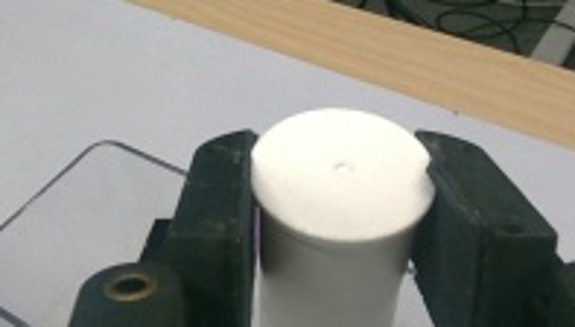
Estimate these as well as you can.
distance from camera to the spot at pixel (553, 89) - 39.5cm
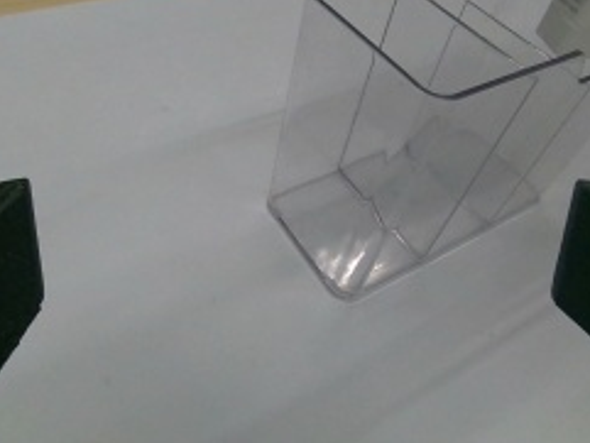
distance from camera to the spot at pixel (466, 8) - 21.1cm
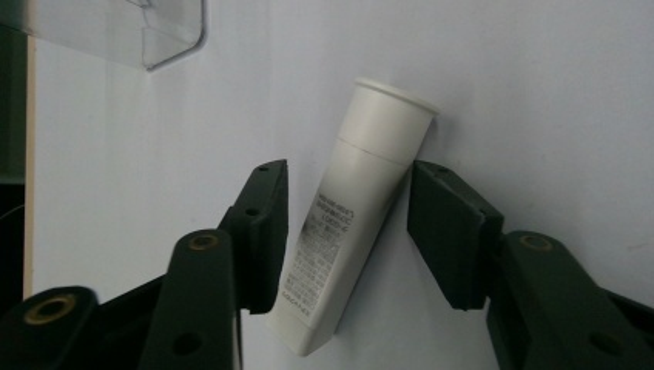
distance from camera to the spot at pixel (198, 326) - 5.0cm
